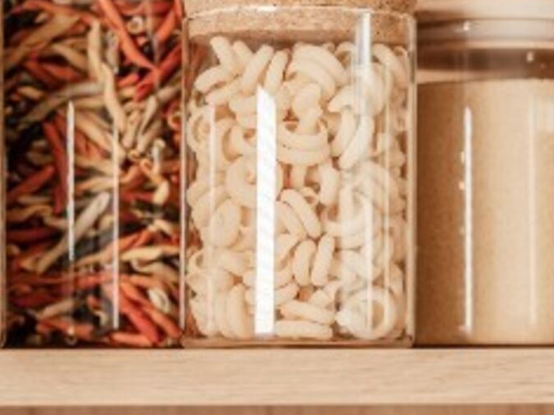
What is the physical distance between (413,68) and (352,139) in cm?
7

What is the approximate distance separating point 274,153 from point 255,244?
52 mm

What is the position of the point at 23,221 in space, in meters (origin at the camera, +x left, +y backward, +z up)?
(0.15, -1.17, -0.01)

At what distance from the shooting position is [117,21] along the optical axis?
1.17m

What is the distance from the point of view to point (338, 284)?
110cm

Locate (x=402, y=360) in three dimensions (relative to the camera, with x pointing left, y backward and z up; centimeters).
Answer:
(-7, -107, -8)

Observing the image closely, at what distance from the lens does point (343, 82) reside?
3.67 feet

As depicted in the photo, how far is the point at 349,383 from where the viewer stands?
107cm

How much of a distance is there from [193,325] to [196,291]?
20 mm

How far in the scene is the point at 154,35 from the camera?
3.87ft

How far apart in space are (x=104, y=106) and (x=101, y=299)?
4.5 inches

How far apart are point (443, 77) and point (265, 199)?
0.68 feet

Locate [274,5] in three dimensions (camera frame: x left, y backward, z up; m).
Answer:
(0.00, -1.12, 0.11)

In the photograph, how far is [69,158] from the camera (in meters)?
1.17

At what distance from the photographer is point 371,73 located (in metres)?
1.13

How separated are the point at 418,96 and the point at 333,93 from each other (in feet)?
0.33

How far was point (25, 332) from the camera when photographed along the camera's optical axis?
1.16 m

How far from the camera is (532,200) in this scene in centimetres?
117

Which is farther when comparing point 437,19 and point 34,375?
point 437,19
